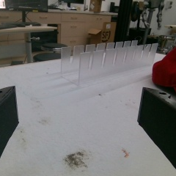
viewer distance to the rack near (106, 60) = 0.369 meters
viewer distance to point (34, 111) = 0.233 meters
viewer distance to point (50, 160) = 0.159 meters
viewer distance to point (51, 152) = 0.167 meters
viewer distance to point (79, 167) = 0.156 meters
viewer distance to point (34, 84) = 0.319 meters
